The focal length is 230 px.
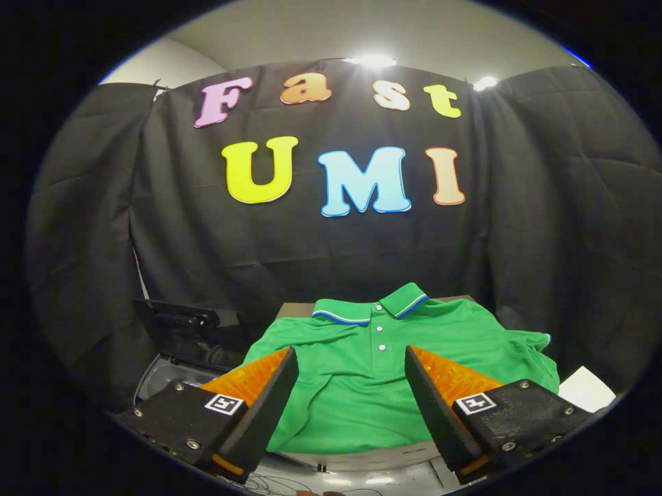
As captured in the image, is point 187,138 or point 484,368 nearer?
point 484,368

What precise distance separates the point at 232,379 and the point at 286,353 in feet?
0.15

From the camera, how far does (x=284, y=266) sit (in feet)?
3.07

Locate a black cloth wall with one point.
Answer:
[565,207]

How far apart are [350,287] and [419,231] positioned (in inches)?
15.92

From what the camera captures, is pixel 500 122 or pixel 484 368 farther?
pixel 500 122

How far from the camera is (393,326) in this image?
31.3 cm

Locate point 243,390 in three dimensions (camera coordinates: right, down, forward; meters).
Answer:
(-0.044, 0.076, 0.081)

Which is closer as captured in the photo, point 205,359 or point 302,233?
point 205,359

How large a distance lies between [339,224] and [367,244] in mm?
150

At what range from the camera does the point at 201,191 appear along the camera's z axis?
2.759 feet

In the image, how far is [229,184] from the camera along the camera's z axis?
0.87 m

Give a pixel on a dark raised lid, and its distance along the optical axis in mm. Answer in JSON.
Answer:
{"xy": [185, 331], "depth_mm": 433}

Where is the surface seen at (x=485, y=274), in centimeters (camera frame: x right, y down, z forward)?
(75.1, 14.3, 91.0)

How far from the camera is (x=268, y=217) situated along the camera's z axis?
90.7 cm

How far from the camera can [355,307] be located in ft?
1.20

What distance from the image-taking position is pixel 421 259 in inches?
36.41

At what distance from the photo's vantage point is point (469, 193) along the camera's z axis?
2.910 feet

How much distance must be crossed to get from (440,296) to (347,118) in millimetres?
1029

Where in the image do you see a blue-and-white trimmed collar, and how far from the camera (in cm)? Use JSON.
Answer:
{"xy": [349, 313], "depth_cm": 34.9}
